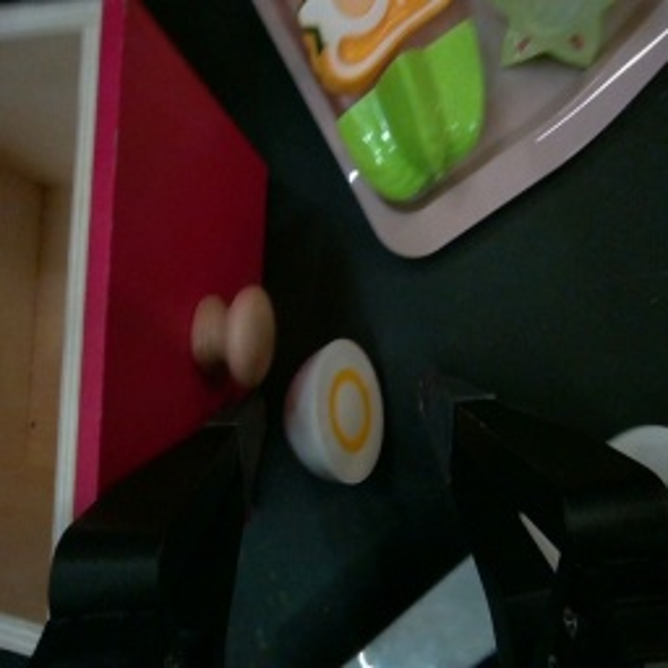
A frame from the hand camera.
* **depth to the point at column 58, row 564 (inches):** 2.7
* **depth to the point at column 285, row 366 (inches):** 7.5
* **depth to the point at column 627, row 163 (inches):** 6.3
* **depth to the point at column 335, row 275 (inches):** 7.3
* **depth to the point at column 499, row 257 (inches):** 6.7
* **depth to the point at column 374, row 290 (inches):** 7.1
